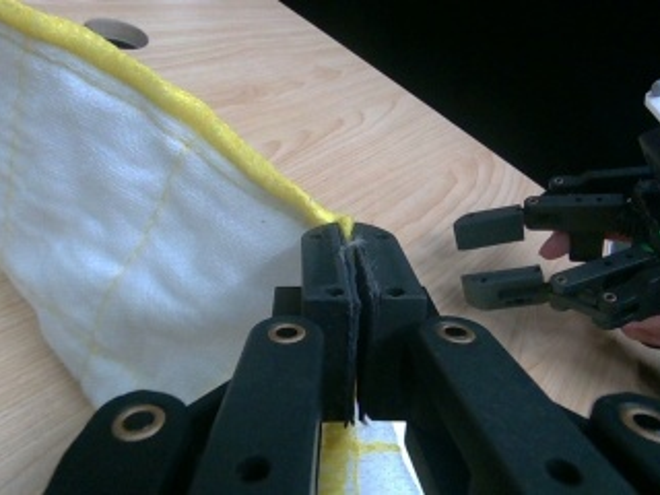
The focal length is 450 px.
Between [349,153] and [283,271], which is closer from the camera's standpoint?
[283,271]

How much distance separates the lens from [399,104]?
0.465m

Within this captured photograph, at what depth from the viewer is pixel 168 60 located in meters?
0.356

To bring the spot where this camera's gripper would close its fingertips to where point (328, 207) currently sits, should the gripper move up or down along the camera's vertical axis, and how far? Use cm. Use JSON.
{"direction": "up", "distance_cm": 2.9}

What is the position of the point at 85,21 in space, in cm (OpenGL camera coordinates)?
(-20.0, 18.5, -35.2)

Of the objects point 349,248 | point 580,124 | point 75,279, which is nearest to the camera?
point 349,248

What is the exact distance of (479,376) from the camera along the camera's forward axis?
62 millimetres

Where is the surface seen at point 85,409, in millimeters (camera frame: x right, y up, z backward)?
(-93, -62, -165)

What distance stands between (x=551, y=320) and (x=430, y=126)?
0.228 meters

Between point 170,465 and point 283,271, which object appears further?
point 283,271

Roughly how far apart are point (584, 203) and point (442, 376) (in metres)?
0.241

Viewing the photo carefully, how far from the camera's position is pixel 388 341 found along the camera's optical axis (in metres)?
0.079

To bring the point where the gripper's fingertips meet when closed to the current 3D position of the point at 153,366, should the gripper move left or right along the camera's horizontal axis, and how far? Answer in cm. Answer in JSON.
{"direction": "left", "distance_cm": 6.1}

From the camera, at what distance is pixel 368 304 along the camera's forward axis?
8.0 cm

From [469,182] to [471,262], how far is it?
0.358 feet

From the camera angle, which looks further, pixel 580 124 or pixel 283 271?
pixel 580 124

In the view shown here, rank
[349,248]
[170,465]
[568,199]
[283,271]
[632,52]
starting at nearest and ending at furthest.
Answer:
[170,465]
[349,248]
[283,271]
[568,199]
[632,52]

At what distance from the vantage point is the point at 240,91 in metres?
0.365

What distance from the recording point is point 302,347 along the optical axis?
0.221 ft

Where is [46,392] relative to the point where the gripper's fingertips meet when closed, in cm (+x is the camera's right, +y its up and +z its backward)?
(-11.1, -5.3, -5.1)

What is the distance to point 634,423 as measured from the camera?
2.21 inches

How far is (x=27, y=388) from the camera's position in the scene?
161mm

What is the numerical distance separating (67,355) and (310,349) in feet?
0.454

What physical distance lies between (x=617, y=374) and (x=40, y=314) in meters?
0.333

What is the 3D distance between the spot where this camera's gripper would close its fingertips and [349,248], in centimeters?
1.4

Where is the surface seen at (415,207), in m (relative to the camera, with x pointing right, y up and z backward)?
(0.064, 0.031, -0.346)

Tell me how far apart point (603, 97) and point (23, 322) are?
609mm
